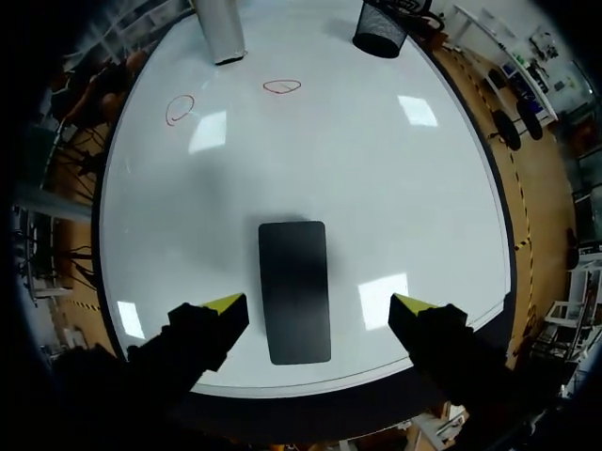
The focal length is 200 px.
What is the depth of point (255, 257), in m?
0.169
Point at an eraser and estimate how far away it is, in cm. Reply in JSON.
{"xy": [294, 289], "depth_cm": 13.2}
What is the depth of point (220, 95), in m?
0.191
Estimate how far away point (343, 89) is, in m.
0.199
